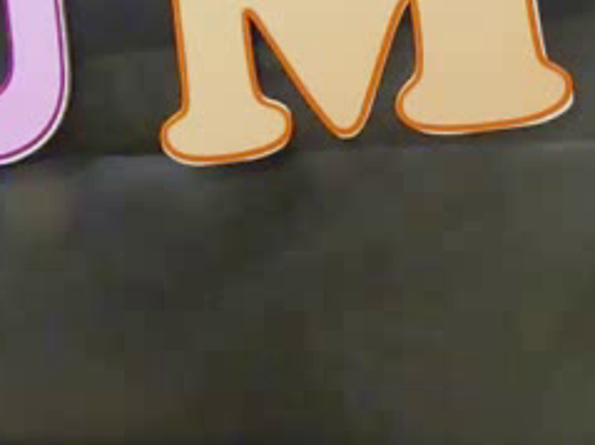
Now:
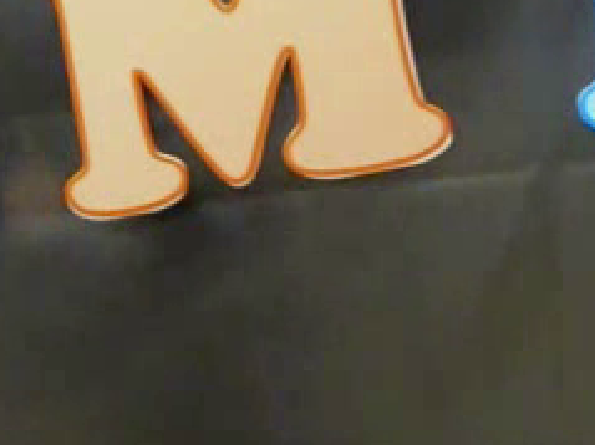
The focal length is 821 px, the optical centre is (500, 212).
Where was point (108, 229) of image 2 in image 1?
[202, 175]
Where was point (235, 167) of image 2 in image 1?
[343, 117]
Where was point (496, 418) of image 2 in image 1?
[592, 396]
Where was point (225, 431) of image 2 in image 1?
[309, 394]
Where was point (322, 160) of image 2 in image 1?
[436, 114]
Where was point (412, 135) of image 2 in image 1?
[532, 93]
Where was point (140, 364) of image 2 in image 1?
[224, 317]
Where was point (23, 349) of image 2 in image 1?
[101, 295]
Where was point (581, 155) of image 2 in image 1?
out of view
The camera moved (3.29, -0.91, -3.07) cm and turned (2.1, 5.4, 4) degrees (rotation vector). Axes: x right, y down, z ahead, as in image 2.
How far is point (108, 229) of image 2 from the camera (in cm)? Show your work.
Match in image 1: (202, 175)
Lens distortion: too large to triangulate
Depth ~ 69.9 cm
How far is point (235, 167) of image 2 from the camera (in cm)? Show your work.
Match in image 1: (343, 117)
Lens distortion: too large to triangulate
Depth ~ 70.2 cm
